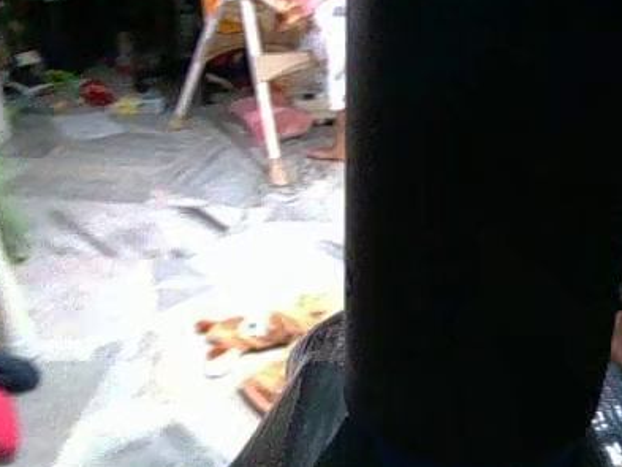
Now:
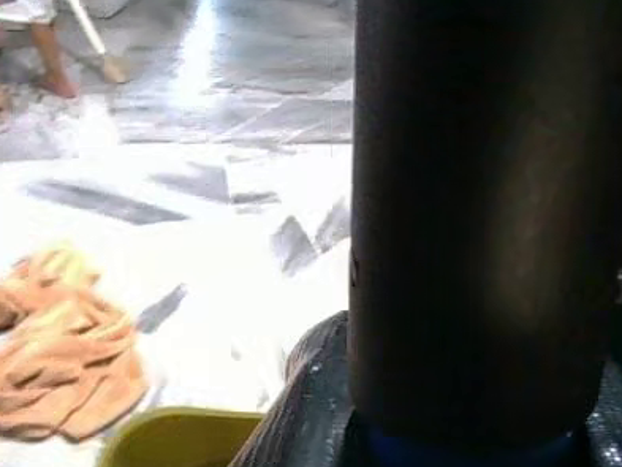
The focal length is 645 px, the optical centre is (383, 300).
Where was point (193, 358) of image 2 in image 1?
hidden
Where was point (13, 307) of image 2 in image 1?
[290, 329]
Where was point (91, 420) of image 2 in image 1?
hidden
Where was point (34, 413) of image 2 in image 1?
hidden
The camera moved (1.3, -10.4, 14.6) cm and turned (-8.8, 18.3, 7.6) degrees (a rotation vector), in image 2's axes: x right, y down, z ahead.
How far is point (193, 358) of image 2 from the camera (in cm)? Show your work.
Same point in image 1: hidden, so can't triangulate
Depth ~ 117.0 cm
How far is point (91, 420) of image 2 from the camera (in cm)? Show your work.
Same point in image 1: hidden, so can't triangulate
Depth ~ 102.5 cm
